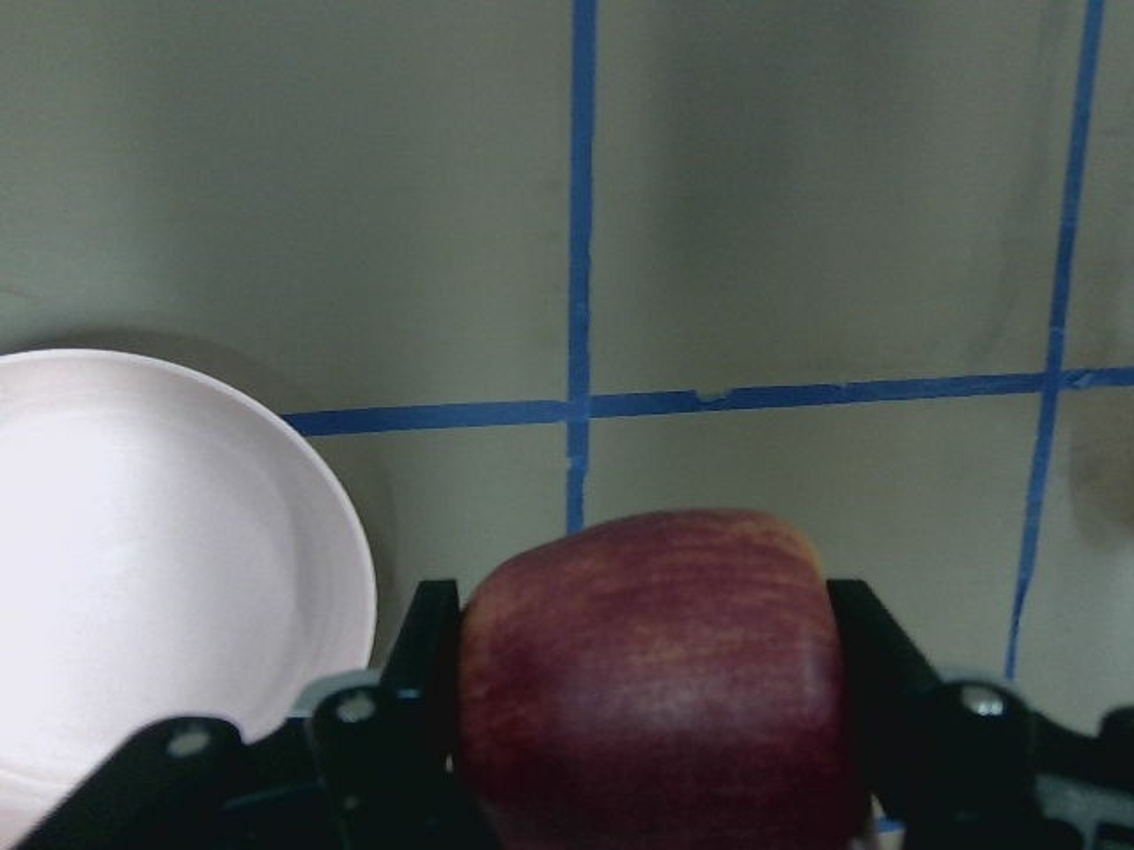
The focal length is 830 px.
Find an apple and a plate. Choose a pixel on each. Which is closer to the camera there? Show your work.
Apple: pixel (651, 703), depth ~ 13.1 cm
Plate: pixel (186, 571), depth ~ 32.1 cm
Comparison: 13.1 < 32.1
Answer: apple
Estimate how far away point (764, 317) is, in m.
0.364
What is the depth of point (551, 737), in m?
0.132
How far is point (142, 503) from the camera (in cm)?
31.2
